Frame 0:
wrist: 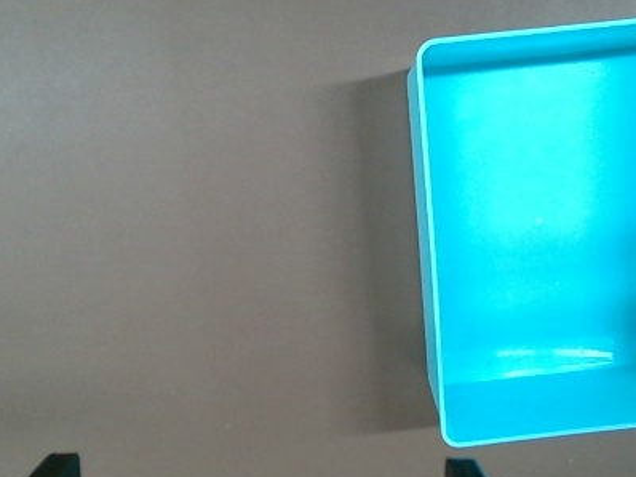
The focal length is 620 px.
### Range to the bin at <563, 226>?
22.8 inches

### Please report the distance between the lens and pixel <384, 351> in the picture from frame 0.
23.5 inches

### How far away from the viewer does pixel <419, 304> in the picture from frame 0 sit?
23.2 inches

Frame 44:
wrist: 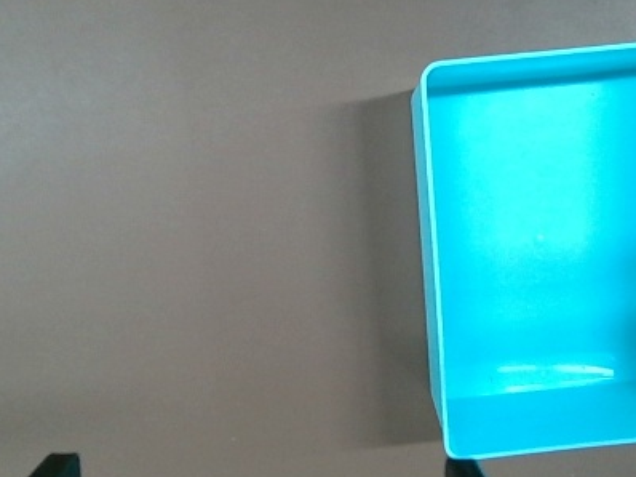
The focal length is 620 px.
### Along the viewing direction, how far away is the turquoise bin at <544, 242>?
23.3 inches

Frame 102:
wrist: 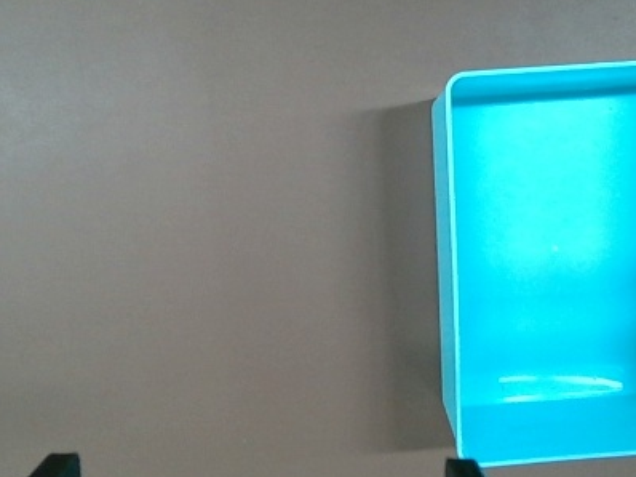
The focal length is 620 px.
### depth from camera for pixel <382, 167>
22.9 inches

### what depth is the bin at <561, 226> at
23.3 inches

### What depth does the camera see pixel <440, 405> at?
24.2 inches

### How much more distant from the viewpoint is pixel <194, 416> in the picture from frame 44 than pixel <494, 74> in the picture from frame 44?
3.3 inches

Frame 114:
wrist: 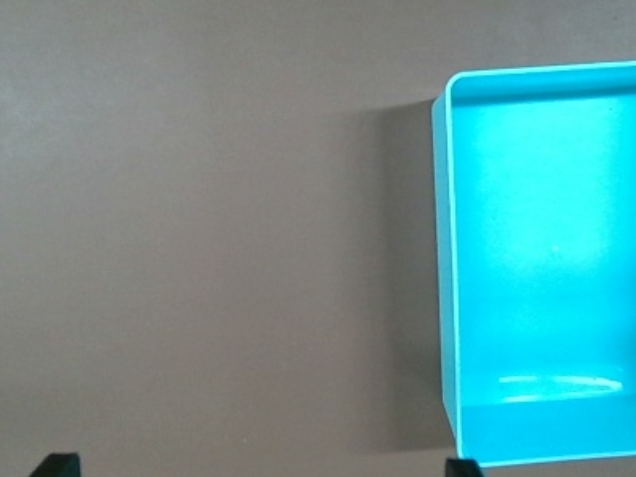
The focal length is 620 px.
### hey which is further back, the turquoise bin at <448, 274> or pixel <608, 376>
pixel <608, 376>

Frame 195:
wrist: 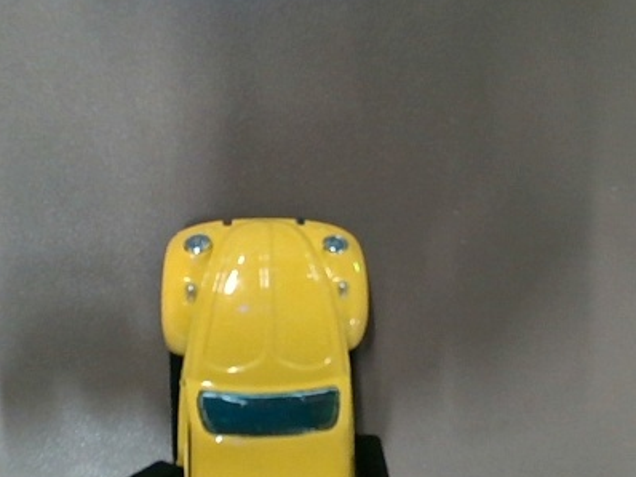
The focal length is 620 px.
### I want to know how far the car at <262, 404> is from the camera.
5.2 inches

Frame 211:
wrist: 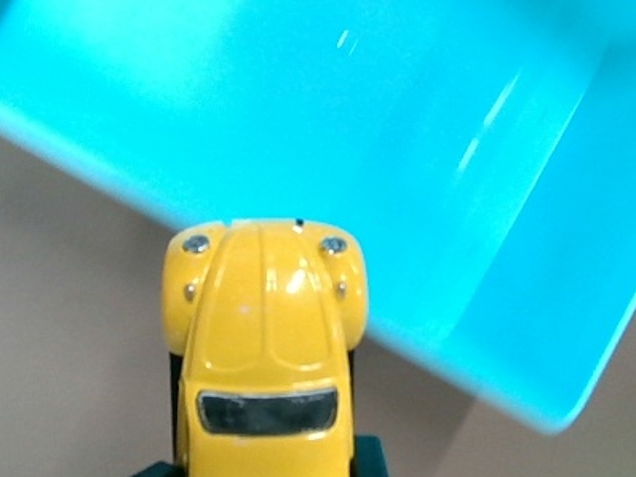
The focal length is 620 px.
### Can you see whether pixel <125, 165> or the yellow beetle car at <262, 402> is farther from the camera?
pixel <125, 165>

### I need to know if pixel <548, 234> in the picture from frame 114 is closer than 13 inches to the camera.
nope

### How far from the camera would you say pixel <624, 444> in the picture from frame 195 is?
7.0 inches

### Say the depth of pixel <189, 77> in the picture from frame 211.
12.1 inches

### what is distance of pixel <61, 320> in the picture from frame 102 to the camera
23.4 inches

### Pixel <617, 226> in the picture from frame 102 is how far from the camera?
23.4 inches

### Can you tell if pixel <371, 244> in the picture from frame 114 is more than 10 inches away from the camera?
yep

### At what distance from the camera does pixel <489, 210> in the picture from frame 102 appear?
23.2 inches

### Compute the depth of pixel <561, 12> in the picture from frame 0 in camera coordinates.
21.5 inches

